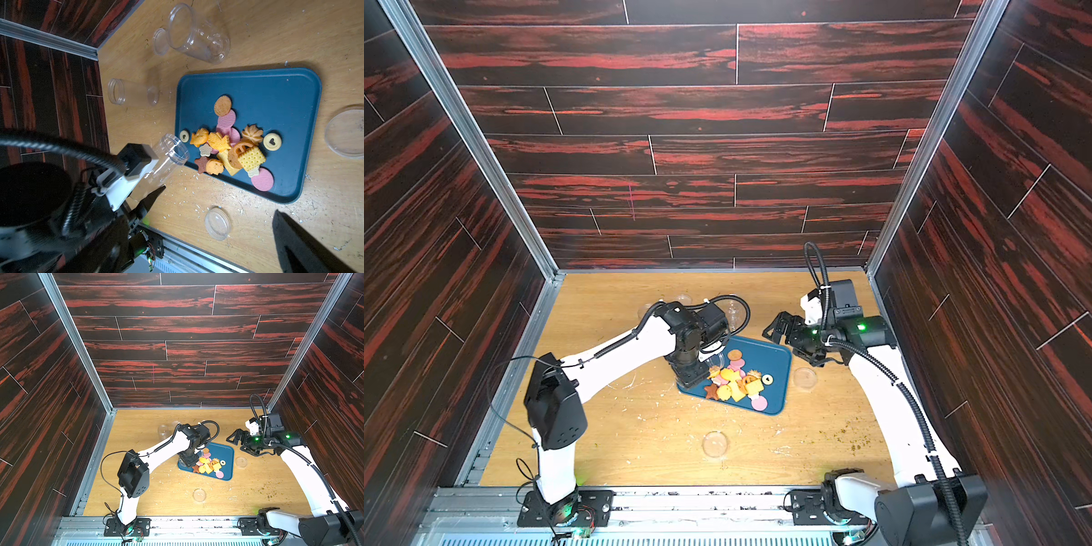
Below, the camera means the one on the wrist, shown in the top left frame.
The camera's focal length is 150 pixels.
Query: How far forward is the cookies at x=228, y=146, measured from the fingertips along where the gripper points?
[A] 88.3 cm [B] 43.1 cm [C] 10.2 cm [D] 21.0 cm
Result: D
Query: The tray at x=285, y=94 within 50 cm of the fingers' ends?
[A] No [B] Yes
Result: B
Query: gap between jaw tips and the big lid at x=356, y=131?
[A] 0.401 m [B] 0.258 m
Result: B
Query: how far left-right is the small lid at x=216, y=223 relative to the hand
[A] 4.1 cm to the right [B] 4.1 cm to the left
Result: A
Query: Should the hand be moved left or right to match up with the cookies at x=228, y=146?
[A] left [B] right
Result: B
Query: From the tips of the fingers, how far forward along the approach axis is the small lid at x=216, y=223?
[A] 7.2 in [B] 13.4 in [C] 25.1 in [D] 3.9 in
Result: A
